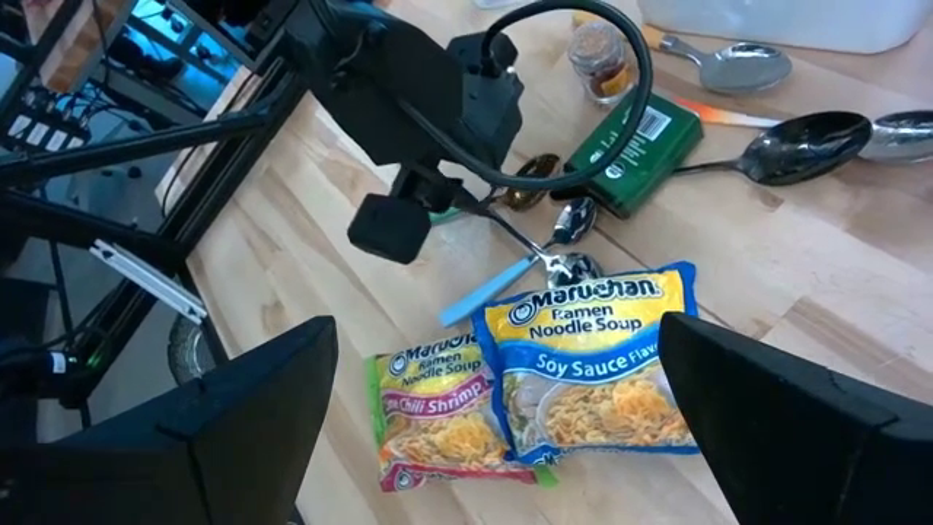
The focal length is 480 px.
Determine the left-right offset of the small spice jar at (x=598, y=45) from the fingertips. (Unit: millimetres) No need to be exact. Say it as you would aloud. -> Eighty-six millimetres to the right
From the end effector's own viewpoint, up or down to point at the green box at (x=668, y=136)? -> Up
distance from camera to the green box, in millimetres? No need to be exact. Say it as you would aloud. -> Three hundred twenty-two millimetres
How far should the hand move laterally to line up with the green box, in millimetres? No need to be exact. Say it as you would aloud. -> One hundred twenty-eight millimetres to the right
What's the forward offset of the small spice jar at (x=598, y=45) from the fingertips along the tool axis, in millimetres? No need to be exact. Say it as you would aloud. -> Two hundred seventy-nine millimetres
